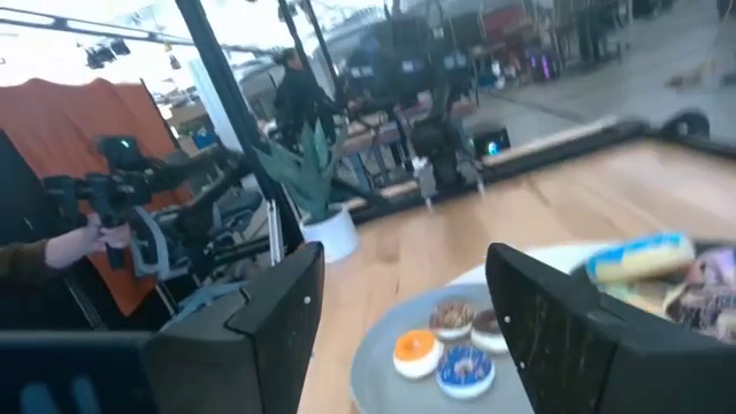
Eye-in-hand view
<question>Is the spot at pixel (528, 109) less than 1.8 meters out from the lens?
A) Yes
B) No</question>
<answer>B</answer>
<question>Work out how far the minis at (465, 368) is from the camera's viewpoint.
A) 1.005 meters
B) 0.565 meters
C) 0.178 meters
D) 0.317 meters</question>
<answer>D</answer>
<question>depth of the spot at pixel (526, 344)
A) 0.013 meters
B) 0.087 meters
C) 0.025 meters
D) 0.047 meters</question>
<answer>B</answer>
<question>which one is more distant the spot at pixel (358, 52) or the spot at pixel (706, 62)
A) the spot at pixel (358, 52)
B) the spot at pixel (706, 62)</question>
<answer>B</answer>
